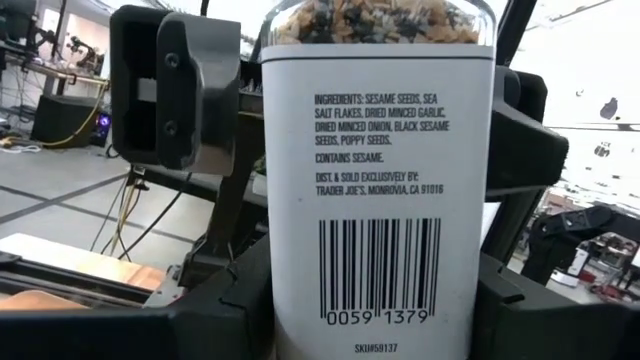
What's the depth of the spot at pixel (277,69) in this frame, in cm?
5.6
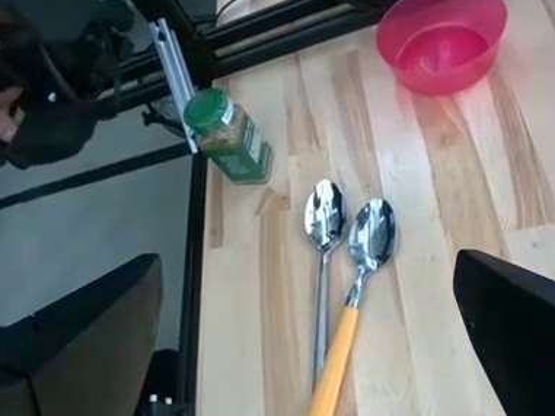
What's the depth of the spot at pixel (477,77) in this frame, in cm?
44.3
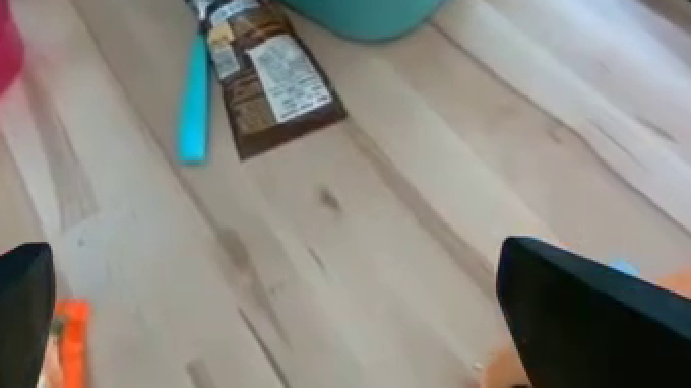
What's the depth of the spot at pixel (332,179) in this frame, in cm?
43.2
